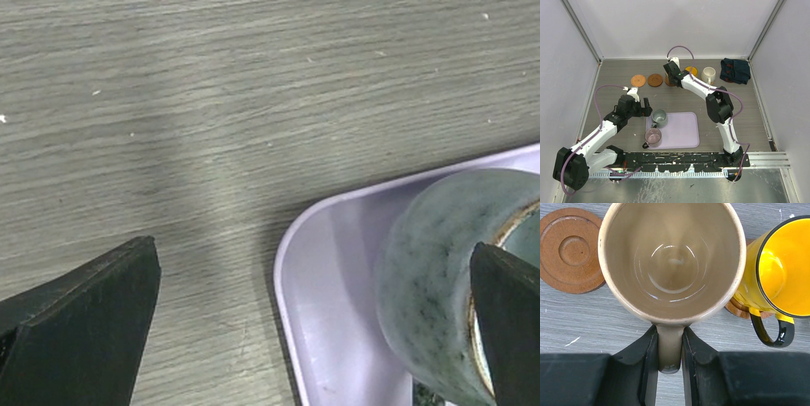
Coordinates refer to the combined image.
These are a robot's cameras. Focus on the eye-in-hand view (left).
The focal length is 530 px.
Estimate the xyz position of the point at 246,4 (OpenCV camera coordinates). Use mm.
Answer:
(-10, -87, 235)

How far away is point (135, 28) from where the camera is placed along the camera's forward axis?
0.744ft

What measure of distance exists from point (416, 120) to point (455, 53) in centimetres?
4.0

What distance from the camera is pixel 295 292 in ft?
0.783

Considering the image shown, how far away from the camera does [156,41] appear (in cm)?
22.8

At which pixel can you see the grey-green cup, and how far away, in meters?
(444, 256), 0.174 meters

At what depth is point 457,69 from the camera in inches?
9.98

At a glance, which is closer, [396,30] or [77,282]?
[77,282]

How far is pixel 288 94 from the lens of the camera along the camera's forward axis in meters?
0.239

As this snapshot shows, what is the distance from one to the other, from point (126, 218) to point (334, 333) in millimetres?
104

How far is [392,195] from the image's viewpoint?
244 mm

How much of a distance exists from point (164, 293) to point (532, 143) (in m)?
0.194

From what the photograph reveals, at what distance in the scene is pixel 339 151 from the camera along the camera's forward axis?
24.4cm

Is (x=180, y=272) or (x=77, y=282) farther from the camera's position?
(x=180, y=272)

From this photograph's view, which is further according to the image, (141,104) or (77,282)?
(141,104)

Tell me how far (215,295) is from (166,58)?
0.103m

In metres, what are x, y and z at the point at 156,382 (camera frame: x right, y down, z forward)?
(-0.048, 0.075, 0.232)

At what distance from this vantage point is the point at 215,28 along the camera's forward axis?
0.233 m
